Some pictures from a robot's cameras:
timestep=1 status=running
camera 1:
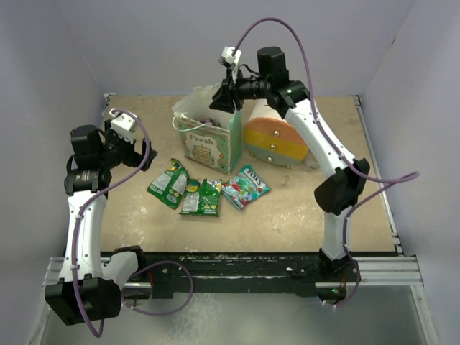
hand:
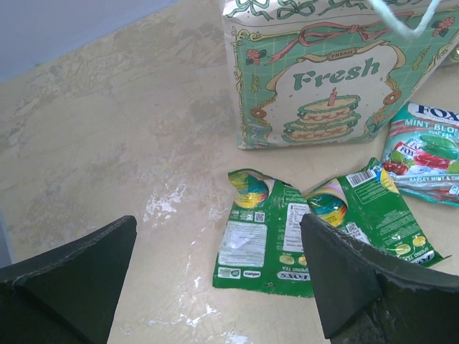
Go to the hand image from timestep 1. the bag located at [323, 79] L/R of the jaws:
right
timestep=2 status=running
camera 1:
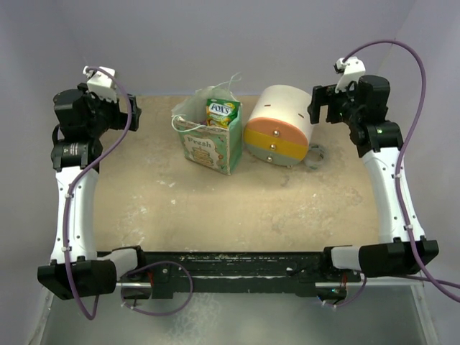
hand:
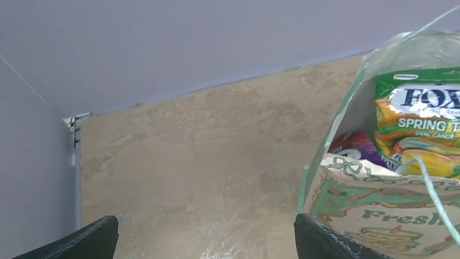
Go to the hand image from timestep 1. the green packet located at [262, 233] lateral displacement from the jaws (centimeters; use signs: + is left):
-4.5
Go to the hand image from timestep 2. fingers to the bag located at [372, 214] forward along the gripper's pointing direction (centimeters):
10.0
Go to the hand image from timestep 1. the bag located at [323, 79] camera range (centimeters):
26.5
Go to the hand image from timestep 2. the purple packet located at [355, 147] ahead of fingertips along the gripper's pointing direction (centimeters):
20.0
